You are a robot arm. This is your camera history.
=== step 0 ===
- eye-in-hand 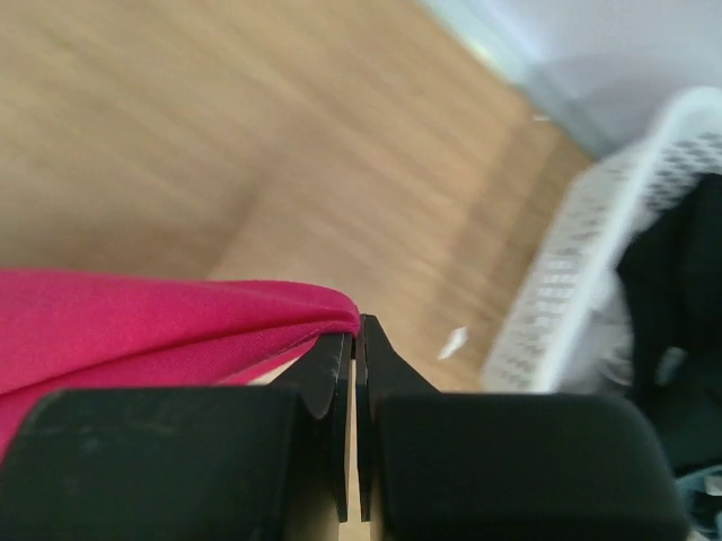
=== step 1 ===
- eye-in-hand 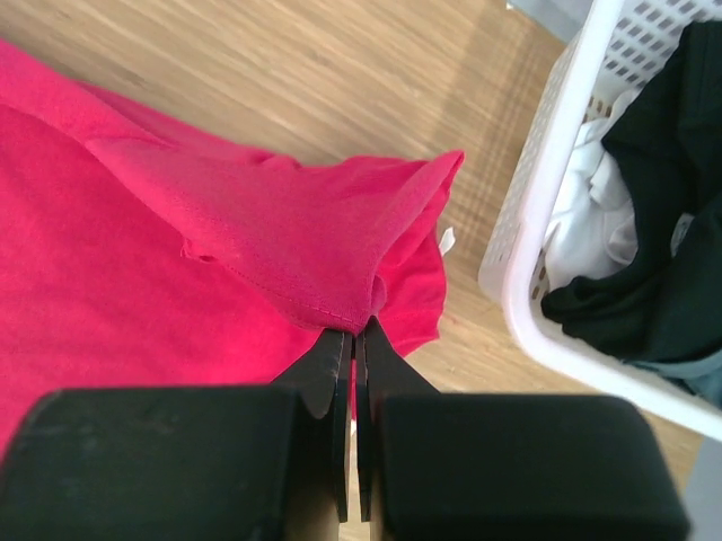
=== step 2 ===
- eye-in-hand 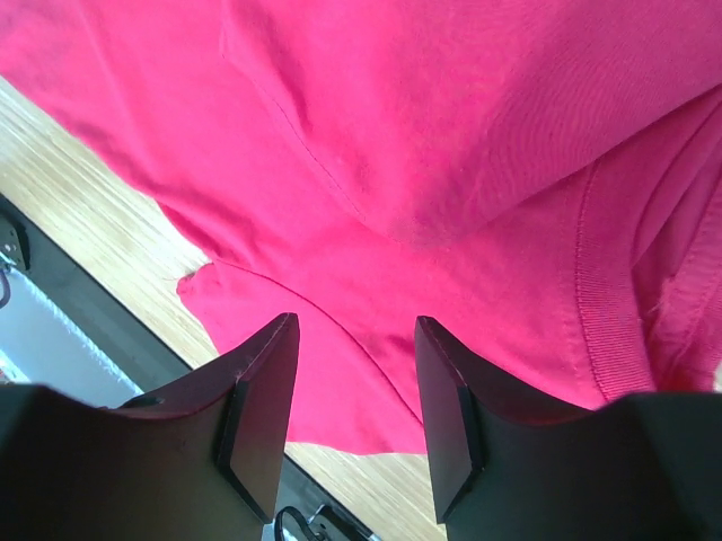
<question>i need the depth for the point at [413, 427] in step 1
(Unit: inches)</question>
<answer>~1.3 in</answer>
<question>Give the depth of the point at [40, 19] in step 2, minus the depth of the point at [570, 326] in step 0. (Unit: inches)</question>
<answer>1.4 in</answer>
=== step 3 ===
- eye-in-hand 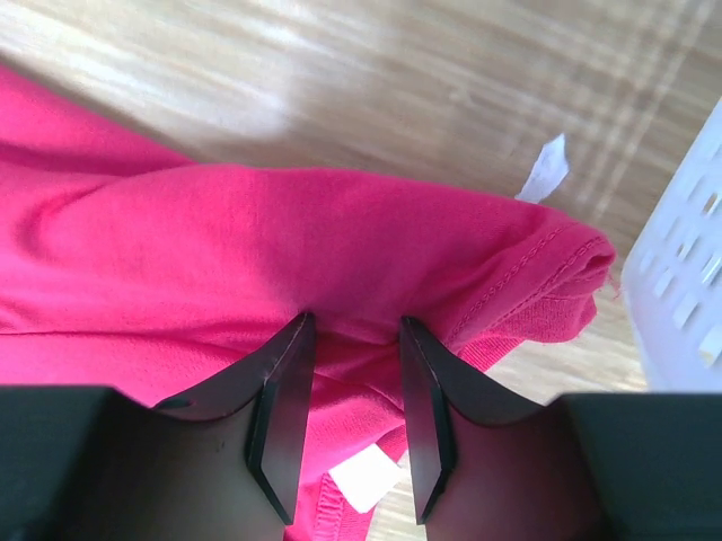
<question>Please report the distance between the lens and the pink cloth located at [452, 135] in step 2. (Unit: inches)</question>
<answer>~6.3 in</answer>
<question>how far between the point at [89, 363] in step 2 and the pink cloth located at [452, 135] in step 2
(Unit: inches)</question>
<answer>~21.5 in</answer>
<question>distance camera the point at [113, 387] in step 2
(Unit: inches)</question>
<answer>~20.5 in</answer>
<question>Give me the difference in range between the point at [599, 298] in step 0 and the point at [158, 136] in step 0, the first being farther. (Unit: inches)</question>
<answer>~3.3 in</answer>
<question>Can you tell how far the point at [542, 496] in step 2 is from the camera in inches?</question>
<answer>~2.1 in</answer>
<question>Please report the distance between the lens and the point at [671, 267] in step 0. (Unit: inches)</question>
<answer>~12.3 in</answer>
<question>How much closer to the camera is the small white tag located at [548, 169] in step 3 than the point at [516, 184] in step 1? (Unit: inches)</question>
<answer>6.9 in</answer>
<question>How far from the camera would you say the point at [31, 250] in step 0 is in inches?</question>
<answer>~9.8 in</answer>
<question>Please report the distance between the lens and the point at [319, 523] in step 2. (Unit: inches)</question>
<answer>~14.5 in</answer>
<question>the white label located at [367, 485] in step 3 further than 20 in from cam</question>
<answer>no</answer>
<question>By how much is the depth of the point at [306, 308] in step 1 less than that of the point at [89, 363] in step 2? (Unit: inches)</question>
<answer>15.2 in</answer>
